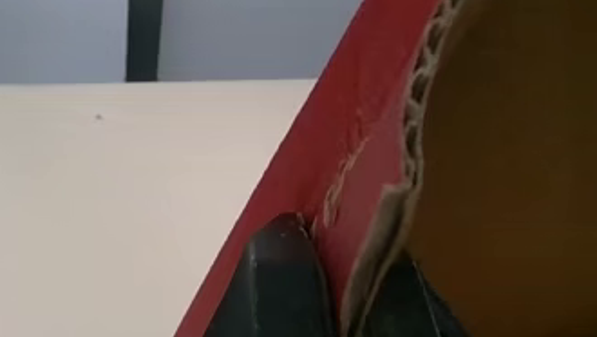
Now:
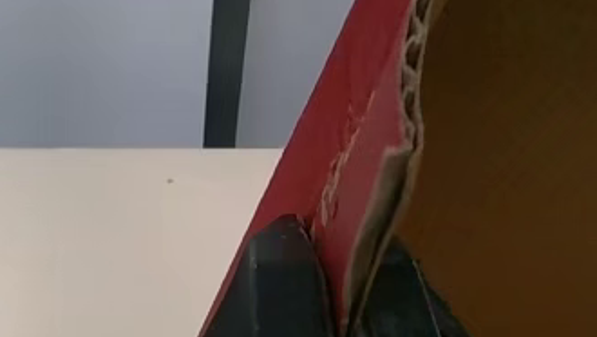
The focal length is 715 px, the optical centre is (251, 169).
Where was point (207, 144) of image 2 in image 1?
[129, 77]
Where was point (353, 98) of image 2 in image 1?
on the gripper
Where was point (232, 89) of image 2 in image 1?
[153, 21]
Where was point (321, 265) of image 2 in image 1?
on the gripper
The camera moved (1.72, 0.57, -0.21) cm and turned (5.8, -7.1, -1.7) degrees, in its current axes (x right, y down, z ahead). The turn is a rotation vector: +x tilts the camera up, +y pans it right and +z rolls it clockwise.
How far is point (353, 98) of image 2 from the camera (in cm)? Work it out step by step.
In image 1: it moves with the camera, so can't triangulate
Depth ≈ 8.8 cm
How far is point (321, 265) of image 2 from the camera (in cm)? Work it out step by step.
In image 1: it moves with the camera, so can't triangulate
Depth ≈ 7.5 cm
